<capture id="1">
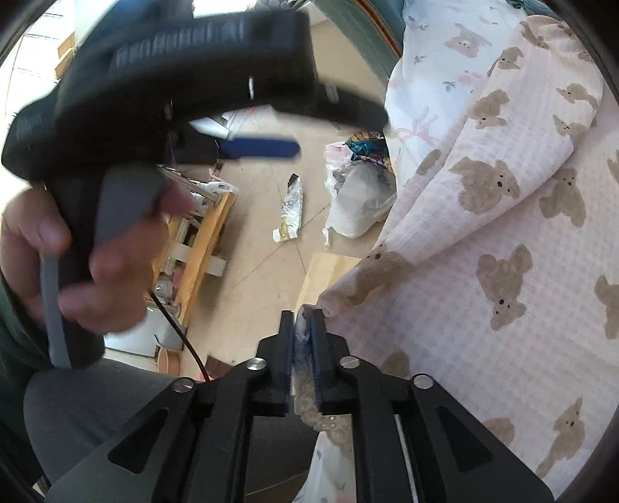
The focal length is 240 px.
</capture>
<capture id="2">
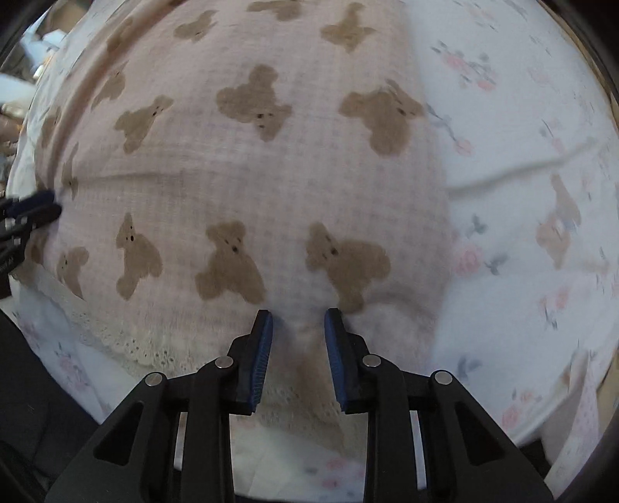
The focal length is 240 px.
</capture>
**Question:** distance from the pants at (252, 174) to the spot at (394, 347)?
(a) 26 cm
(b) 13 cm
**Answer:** b

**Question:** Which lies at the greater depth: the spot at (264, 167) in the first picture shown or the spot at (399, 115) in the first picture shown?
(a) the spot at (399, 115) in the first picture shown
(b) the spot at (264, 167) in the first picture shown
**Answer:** b

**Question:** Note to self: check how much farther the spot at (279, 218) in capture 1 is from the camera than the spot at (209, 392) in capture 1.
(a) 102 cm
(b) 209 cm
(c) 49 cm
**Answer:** a

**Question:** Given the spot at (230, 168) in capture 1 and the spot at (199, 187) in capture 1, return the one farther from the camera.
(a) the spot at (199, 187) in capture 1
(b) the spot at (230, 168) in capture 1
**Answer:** b

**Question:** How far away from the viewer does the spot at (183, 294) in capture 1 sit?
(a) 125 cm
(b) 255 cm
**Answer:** a

